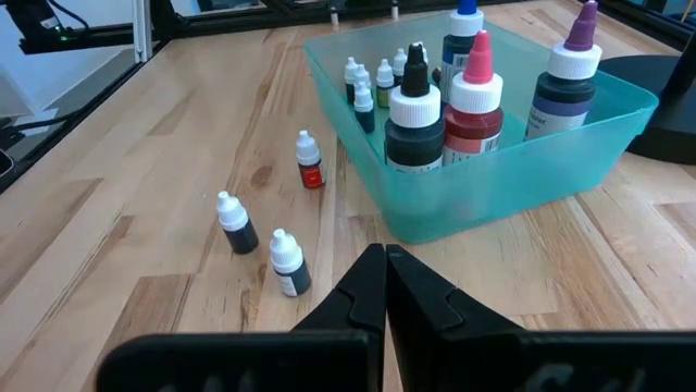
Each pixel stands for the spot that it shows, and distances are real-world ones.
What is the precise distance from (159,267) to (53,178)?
19.5cm

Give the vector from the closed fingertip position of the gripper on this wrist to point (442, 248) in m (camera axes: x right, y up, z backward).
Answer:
(0.047, -0.015, -0.124)

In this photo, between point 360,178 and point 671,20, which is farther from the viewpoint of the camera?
point 671,20

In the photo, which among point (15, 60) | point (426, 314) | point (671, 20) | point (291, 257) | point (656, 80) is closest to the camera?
point (426, 314)

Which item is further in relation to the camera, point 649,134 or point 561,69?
point 649,134

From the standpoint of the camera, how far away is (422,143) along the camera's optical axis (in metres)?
0.193

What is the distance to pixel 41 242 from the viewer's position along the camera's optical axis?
0.276 m

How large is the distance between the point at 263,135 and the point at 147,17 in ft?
1.336

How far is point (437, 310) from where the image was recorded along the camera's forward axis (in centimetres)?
6.5

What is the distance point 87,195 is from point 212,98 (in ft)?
0.609

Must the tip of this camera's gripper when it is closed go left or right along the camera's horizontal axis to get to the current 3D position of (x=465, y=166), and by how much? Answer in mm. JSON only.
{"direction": "right", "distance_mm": 50}

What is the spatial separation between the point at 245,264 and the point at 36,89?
9.123 feet

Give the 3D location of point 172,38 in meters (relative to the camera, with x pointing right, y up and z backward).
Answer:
(-0.330, 0.288, -0.637)

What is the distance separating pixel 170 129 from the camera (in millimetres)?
393

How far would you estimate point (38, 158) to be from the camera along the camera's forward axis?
369 millimetres

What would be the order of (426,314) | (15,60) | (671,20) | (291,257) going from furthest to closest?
(15,60)
(671,20)
(291,257)
(426,314)

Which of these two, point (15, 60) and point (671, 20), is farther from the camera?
point (15, 60)

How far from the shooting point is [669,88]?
11.99 inches

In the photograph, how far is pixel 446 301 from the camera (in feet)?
0.226

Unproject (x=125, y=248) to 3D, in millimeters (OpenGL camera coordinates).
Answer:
(-170, -38, -262)

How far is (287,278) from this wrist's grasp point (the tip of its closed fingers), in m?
0.110

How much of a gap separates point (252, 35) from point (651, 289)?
642mm

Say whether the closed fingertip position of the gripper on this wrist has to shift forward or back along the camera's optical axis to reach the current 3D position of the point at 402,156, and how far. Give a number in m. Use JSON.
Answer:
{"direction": "forward", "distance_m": 0.092}

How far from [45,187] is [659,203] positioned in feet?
1.677

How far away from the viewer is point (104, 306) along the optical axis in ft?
0.740

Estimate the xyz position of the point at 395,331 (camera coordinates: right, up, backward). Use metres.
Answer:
(0.010, -0.033, -0.088)

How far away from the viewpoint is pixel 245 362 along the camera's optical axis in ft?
0.117
